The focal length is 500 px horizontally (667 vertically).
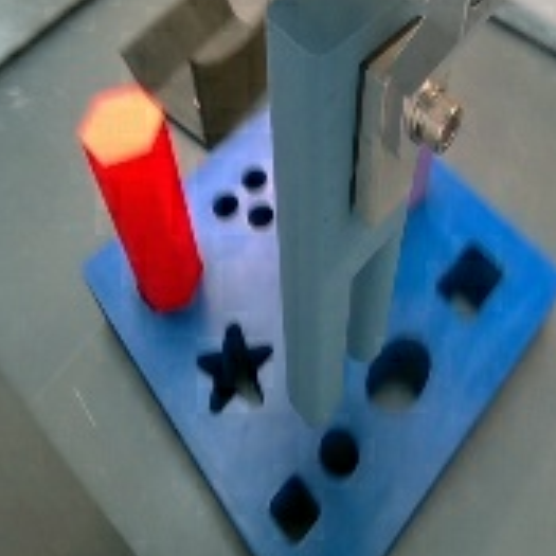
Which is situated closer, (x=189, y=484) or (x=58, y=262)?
(x=189, y=484)

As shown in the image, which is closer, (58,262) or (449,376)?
(449,376)

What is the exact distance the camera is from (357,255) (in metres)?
0.18

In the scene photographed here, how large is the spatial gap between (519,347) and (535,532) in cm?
8.5

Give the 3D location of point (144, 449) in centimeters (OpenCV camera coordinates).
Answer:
(-8.7, 8.4, 33.5)

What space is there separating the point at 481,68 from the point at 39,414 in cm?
44.3

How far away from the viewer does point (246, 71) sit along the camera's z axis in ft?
1.44

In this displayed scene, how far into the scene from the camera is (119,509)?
320 millimetres

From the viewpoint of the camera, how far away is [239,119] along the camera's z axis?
45.7 cm

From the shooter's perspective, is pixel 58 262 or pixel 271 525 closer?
pixel 271 525

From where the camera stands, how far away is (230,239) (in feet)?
1.12

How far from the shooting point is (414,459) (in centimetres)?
26.9

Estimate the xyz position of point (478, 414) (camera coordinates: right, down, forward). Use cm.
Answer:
(11.4, 5.8, 27.6)

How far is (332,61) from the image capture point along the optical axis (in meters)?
0.12

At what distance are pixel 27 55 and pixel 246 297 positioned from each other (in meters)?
0.36

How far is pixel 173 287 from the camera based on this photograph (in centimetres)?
30.8

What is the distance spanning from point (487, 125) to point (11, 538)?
0.42 m

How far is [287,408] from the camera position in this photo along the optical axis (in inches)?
11.30

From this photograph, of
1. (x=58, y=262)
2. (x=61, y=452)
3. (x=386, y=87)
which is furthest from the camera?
(x=58, y=262)

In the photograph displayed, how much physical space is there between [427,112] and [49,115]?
1.455 feet

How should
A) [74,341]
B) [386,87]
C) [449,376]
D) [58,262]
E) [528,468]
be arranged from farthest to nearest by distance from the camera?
[58,262]
[74,341]
[528,468]
[449,376]
[386,87]

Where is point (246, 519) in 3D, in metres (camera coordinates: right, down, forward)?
(-0.016, 0.094, 0.263)

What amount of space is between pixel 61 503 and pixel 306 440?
0.15 metres
